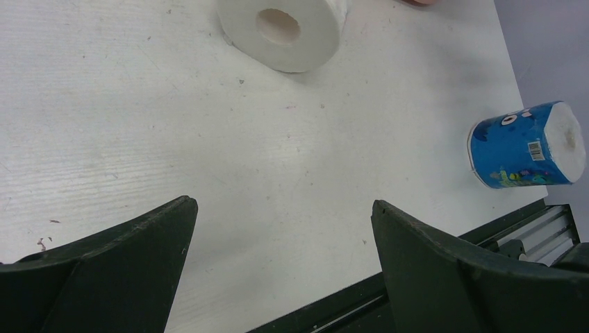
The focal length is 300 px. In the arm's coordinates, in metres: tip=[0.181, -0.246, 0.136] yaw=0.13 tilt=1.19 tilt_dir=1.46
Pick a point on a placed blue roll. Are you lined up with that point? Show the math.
Placed blue roll: at (526, 147)
Going straight down, the gripper lands at: (213, 219)
Gap right in the picture: about 0.374 m
Gap up in the picture: about 0.102 m
Picture right, in the arm's axes = (cos(yaw), sin(yaw)) = (cos(0.13), sin(0.13)) = (0.992, 0.130)
Picture up, in the arm's axes = (-sin(yaw), cos(yaw)) = (-0.130, 0.992)
Move = gap right * picture right + gap up * picture up = 0.374 * (0.992, 0.130) + 0.102 * (-0.130, 0.992) = (0.358, 0.150) m
Target = tip + move = (0.181, -0.246) + (0.358, 0.150) = (0.539, -0.096) m
Length of the move = sqrt(0.358^2 + 0.150^2) = 0.388 m
Lined up (within 0.02 m)? 0.388 >= 0.02, so no
